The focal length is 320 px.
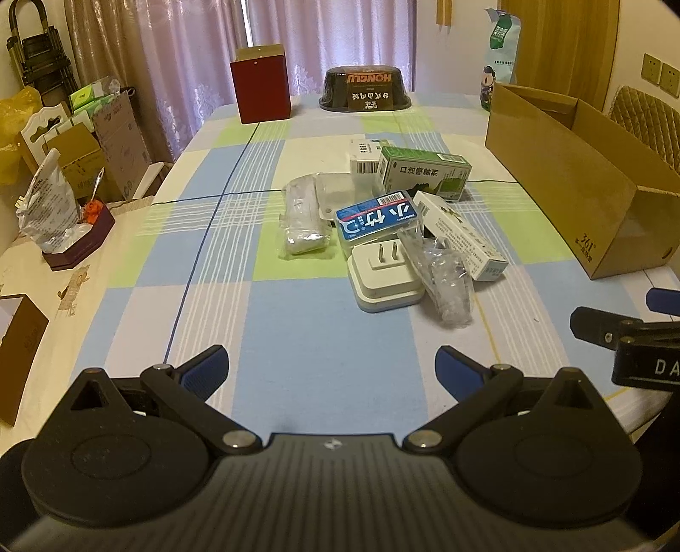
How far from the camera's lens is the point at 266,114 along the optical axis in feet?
1.978

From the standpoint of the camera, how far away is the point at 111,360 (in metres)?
0.248

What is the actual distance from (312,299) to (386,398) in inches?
4.50

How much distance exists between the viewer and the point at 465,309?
9.73 inches

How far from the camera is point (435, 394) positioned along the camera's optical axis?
0.222 m

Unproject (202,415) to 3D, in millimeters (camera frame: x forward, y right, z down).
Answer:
(67, -32, 35)

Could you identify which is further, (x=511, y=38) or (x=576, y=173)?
(x=511, y=38)

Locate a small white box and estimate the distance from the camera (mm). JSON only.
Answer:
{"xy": [364, 154], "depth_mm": 399}

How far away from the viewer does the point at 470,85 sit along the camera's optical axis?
0.857m

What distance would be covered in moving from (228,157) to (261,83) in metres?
0.188

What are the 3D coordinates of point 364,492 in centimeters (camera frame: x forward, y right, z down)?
(4.6, 0.5, 3.9)

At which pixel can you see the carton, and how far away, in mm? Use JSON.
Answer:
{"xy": [587, 186], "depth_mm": 265}

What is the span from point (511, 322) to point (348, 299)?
156 millimetres

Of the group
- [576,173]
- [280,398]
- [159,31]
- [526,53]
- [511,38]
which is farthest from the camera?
[159,31]

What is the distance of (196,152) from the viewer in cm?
54.0

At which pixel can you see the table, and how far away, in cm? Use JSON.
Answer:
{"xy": [298, 323], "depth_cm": 27.5}

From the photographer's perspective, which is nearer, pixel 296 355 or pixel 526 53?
pixel 296 355

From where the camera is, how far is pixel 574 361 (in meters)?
0.221

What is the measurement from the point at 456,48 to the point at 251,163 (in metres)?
0.921

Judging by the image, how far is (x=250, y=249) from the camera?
34.6 centimetres
